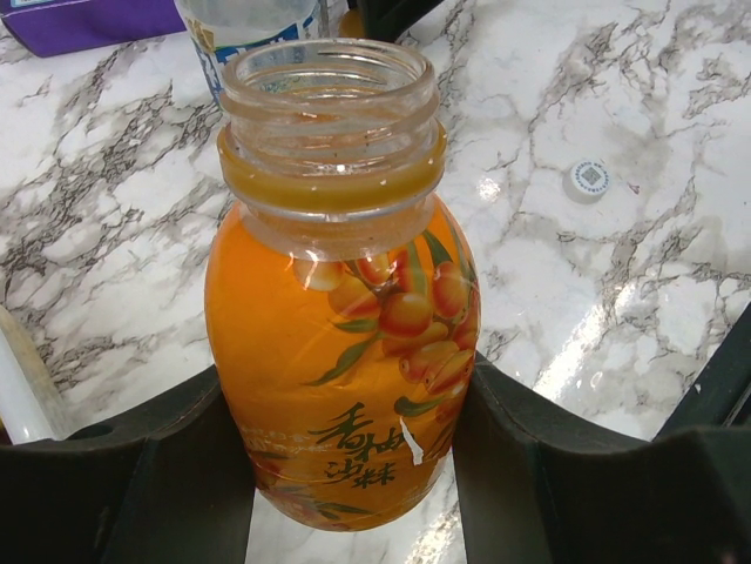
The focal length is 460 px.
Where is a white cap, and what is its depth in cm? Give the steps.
Location: (588, 179)
Opposite edges: (570, 197), (602, 166)
Size in the image = sqrt((602 - 570)**2 + (197 - 166)**2) = 45 px
True size ~ 3.1 cm
Depth = focal length * true size / size in the image = 460 * 3.1 / 45 = 31.7 cm
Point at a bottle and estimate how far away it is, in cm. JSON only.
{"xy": [343, 296], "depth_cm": 7.6}
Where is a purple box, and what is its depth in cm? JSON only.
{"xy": [51, 28], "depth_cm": 32.9}
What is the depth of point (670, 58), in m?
0.370
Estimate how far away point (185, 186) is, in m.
0.324
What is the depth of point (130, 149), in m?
0.331
